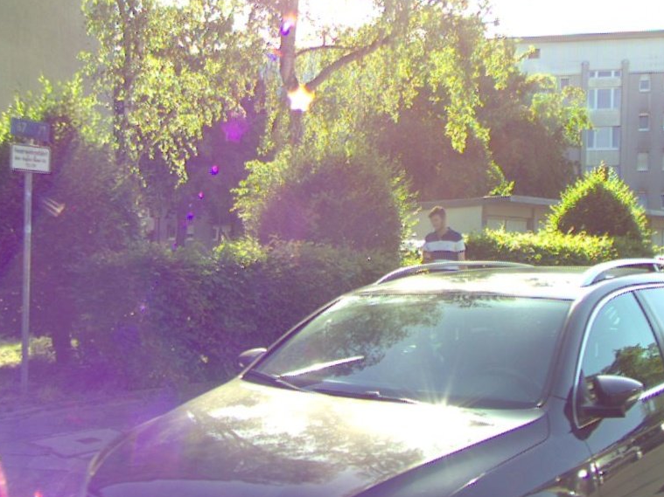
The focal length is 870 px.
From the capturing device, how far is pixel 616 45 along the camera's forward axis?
65.7 metres

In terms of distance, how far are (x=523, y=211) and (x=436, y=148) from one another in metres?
10.6

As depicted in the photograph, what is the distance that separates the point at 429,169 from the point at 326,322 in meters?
33.2

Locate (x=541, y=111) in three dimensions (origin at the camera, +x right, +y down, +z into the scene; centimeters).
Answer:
(969, -632, 4457)

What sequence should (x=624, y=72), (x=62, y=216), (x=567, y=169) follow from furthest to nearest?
(x=624, y=72) > (x=567, y=169) > (x=62, y=216)

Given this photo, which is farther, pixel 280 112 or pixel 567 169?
pixel 567 169

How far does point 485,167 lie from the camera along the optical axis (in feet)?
104

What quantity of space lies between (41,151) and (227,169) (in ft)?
161

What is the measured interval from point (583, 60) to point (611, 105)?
139 inches

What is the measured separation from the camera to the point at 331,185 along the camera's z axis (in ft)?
39.8

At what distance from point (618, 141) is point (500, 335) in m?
63.2

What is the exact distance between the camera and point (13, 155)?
717 cm

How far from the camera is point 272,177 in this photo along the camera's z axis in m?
12.4

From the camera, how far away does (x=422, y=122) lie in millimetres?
31102

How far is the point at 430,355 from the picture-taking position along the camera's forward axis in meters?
4.88

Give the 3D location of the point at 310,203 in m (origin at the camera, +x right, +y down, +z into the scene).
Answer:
(-0.33, -0.59, 11.95)

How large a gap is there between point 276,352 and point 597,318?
1.48 meters

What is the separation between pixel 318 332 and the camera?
4.37 m

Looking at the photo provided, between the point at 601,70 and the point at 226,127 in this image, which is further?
the point at 601,70

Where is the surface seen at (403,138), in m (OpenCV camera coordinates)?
(2.55, -4.04, 34.23)

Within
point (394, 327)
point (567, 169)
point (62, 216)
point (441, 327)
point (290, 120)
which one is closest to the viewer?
point (441, 327)

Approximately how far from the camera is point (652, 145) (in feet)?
215

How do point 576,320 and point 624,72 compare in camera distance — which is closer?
point 576,320
